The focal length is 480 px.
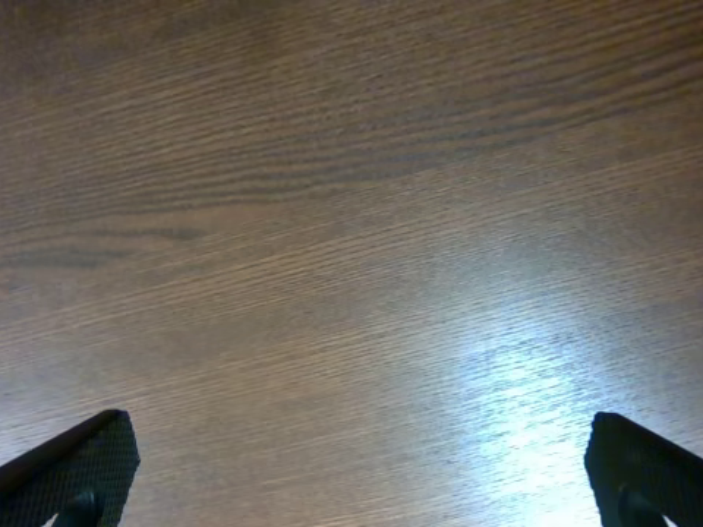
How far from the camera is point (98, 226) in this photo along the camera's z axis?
23.0cm

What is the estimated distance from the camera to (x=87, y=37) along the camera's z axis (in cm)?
20.8

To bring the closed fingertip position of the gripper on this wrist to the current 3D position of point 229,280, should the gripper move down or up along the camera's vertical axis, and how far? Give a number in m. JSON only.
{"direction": "up", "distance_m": 0.026}

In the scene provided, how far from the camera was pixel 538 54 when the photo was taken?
0.695ft

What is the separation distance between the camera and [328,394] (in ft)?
0.84

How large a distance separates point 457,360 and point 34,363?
0.733 ft

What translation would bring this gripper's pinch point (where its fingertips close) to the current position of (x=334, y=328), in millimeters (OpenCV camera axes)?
(-9, -1, 151)

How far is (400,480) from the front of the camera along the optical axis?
272 mm

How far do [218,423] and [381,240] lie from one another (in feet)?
0.44

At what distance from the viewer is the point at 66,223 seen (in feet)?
0.76

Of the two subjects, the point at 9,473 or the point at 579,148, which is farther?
the point at 579,148

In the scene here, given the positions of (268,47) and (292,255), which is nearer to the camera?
(268,47)

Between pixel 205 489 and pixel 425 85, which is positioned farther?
pixel 205 489

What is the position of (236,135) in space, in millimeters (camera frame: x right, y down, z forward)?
(-53, -59, 220)

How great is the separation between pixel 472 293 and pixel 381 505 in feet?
0.45

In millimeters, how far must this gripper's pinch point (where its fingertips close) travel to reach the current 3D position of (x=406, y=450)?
188

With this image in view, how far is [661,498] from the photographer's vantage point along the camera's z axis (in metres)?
0.07

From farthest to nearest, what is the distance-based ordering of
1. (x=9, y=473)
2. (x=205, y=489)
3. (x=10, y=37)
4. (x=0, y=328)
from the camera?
(x=205, y=489) → (x=0, y=328) → (x=10, y=37) → (x=9, y=473)

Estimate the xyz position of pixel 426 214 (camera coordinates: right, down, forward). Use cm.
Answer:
(3.7, -2.4, 23.1)

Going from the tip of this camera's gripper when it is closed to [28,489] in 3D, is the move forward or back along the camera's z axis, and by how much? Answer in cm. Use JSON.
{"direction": "back", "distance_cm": 2.8}

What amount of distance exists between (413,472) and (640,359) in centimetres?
13.9

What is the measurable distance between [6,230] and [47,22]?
99 mm

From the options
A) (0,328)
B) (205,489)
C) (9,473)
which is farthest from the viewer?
(205,489)

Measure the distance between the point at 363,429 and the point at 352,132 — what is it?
15.9cm

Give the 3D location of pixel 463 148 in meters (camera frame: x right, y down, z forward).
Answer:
(0.053, -0.054, 0.222)

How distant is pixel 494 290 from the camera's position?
242 mm

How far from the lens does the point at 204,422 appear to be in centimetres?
26.0
